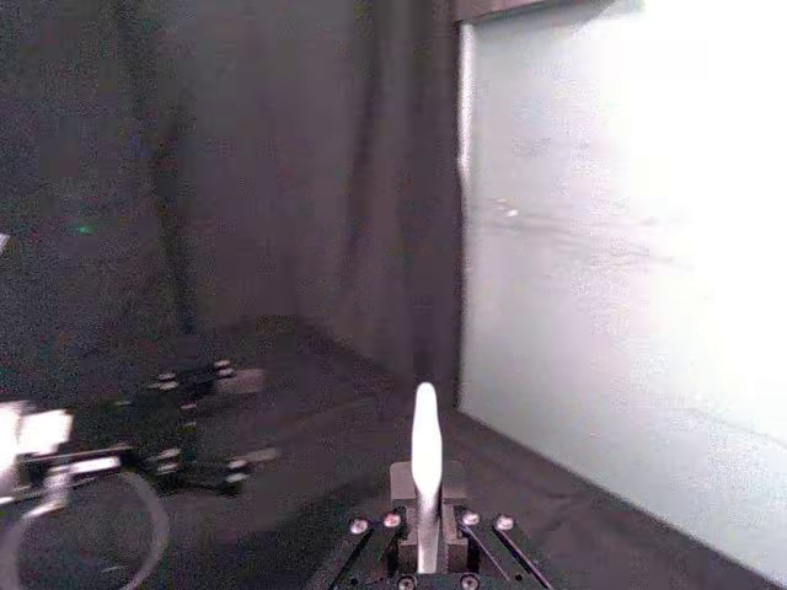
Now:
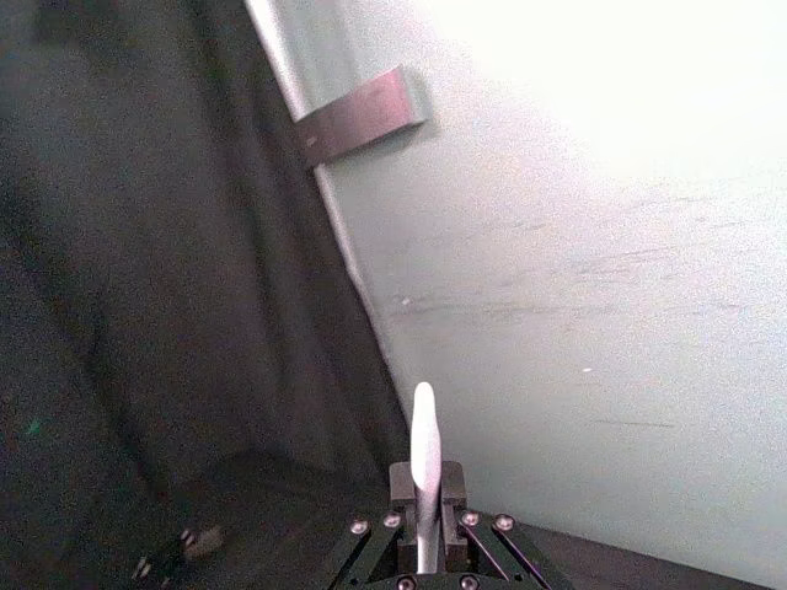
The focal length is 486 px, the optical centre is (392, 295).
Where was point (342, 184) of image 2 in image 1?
[486, 52]
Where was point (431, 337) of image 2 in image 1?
[525, 261]
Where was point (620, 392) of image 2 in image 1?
[742, 388]
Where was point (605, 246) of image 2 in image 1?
out of view
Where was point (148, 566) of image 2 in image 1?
[174, 382]
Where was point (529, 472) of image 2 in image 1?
[581, 440]
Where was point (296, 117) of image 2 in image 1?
out of view
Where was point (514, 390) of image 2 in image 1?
[603, 347]
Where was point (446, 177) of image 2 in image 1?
[626, 71]
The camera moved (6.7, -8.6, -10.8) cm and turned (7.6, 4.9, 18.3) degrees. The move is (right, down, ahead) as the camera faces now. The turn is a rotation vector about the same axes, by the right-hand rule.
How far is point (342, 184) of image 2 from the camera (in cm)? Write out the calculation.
Same point in image 1: (486, 52)
Lens distortion: small
With the camera's turn undone = (486, 52) rotated by (-7.6, -4.9, -18.3) degrees = (374, 119)
Parallax in y = 119 - 184 = -65 px
Pixels from centre = 119 - 295 = -176 px
Depth = (focal length · move down - pixels from centre · move ahead) / parallax = (486 · (-8.6) - (-176) · (-10.8)) / (-65) = (-4179.6 - 1900.8) / (-65) = -6080.4 / (-65) = 93.5 cm
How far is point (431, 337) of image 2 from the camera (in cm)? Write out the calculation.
Same point in image 1: (525, 261)
Lens distortion: small
With the camera's turn undone = (525, 261) rotated by (-7.6, -4.9, -18.3) degrees = (474, 292)
Parallax in y = 292 - 337 = -45 px
Pixels from centre = 292 - 295 = -3 px
Depth = (focal length · move down - pixels from centre · move ahead) / parallax = (486 · (-8.6) - (-3) · (-10.8)) / (-45) = (-4179.6 - 32.4) / (-45) = -4212 / (-45) = 93.6 cm
